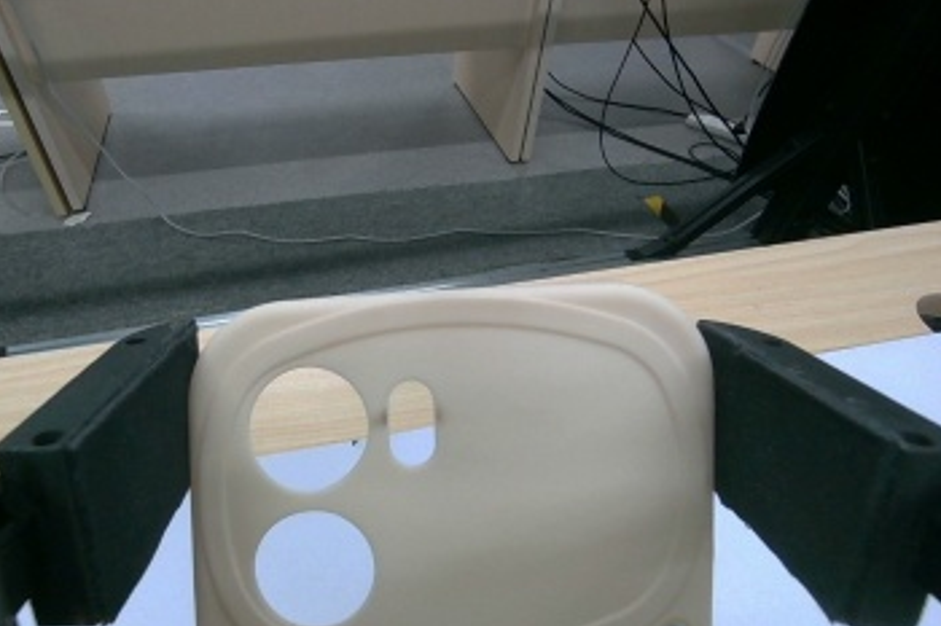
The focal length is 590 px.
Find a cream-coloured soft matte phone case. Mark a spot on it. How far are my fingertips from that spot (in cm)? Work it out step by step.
Where the fingertips would meet: at (444, 348), depth ≈ 11.4 cm
Cream-coloured soft matte phone case: at (539, 533), depth ≈ 8.9 cm
Ahead = object depth − fingertip depth = 8.9 − 11.4 = -2.5 cm
Right of the fingertips ≈ 1.3 cm
Down from the fingertips ≈ 2.7 cm
Straight-line distance = √(ahead² + right² + down²) = √((-2.5)² + 1.3² + 2.7²) = 3.9 cm
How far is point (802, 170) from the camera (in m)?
1.214
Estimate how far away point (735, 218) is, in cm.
143.0
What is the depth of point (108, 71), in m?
1.303
